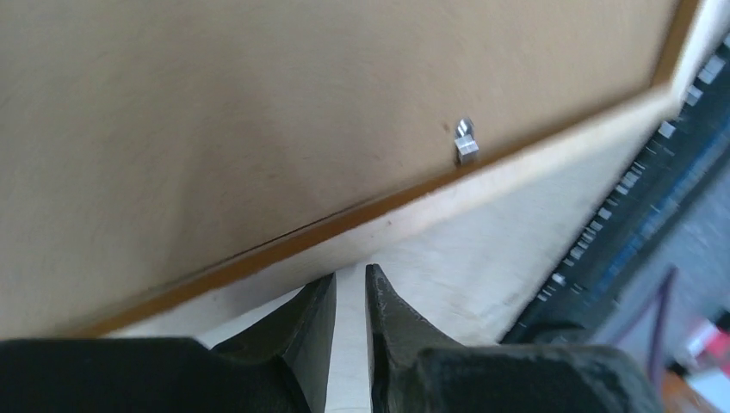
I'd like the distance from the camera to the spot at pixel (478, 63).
129 millimetres
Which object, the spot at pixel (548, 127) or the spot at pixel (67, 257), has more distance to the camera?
the spot at pixel (548, 127)
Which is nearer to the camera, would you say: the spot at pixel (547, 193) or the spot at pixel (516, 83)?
the spot at pixel (516, 83)
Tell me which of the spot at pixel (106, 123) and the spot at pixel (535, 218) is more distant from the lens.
the spot at pixel (535, 218)
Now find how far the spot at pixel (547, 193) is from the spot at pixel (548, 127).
41 millimetres
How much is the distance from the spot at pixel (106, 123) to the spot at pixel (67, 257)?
40 millimetres
